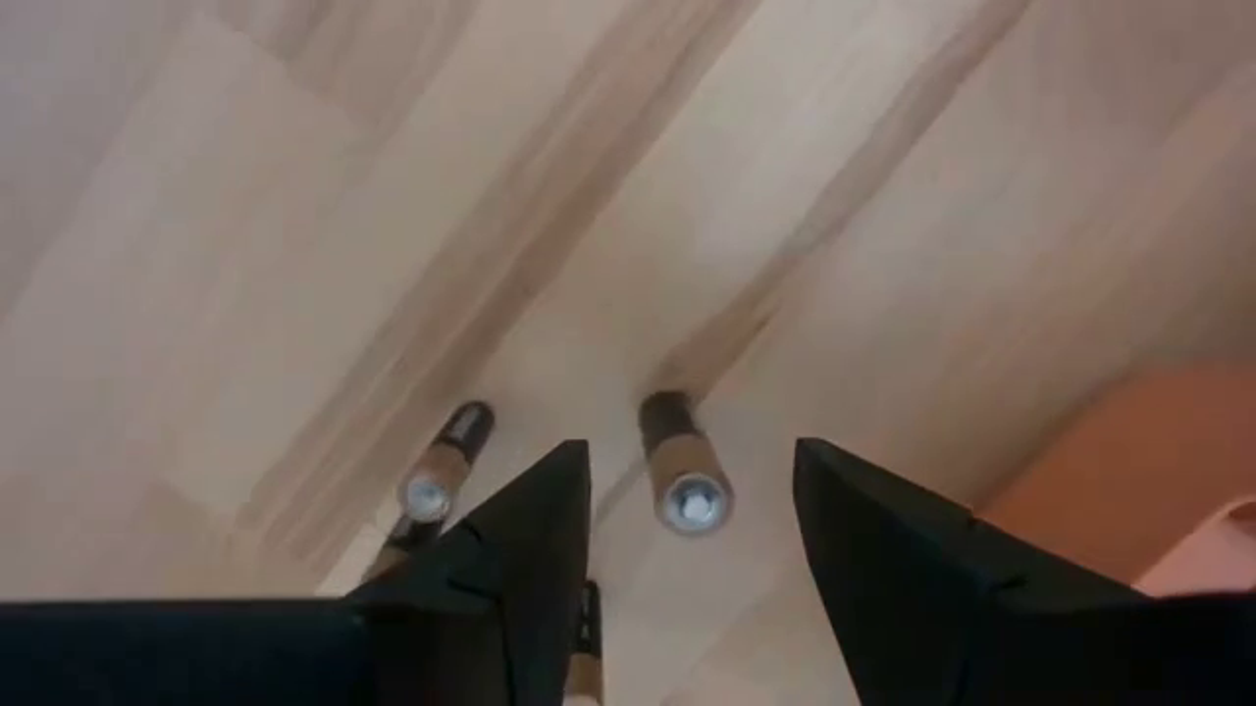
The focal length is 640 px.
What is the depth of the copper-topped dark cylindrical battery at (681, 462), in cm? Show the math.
Physical size ≈ 1.2 cm
Opposite edges: (649, 469), (715, 456)
Size in pixels = √((715 − 649)² + (469 − 456)²) = 67 px
Depth = focal length × physical size ÷ size in pixels = 640 × 1.2 ÷ 67 = 11.5 cm
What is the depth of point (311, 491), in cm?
15.0
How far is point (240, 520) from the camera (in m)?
0.150
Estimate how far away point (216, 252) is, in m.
0.137
